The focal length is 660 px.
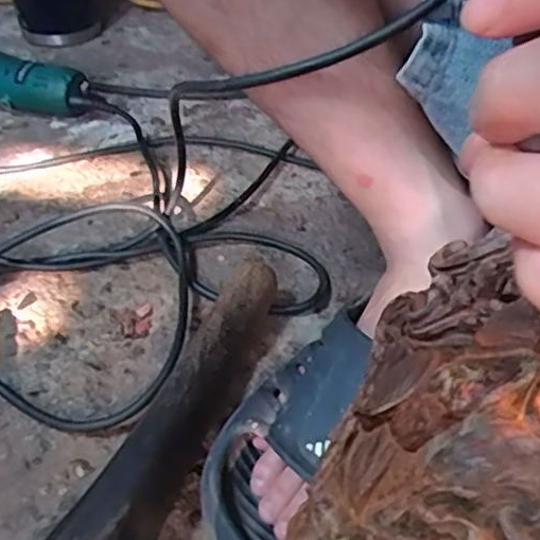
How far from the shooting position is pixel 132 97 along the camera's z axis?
73.5 centimetres

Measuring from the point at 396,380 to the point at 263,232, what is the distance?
33.1cm

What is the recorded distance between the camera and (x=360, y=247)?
0.53m

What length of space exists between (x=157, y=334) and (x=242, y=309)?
75mm

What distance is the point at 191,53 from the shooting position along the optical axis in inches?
32.82

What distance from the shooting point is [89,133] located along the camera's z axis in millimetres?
677

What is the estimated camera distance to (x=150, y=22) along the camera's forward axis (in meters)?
0.88

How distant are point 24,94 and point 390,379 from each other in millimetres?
582

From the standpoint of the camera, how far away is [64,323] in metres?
0.47

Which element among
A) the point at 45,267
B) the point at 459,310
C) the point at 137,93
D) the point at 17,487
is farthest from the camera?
the point at 137,93

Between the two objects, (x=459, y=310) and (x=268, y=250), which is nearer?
(x=459, y=310)

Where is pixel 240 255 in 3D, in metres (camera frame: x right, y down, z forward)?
(-0.023, -0.012, 0.516)

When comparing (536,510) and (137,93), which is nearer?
(536,510)

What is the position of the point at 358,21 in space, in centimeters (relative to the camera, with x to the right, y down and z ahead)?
(4.2, -11.8, 30.2)

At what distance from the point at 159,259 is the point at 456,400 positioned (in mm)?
364

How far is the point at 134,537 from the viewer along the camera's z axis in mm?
326

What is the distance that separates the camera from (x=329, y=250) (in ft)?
1.72

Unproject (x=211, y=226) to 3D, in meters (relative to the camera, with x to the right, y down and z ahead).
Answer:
(-0.047, -0.036, 0.537)

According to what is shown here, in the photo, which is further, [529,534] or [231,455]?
[231,455]

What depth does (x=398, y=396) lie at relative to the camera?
20.5 centimetres

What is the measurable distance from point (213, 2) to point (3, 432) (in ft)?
0.91

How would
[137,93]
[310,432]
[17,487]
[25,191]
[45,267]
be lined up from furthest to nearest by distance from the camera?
[137,93] → [25,191] → [45,267] → [17,487] → [310,432]

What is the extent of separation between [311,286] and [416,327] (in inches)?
9.66
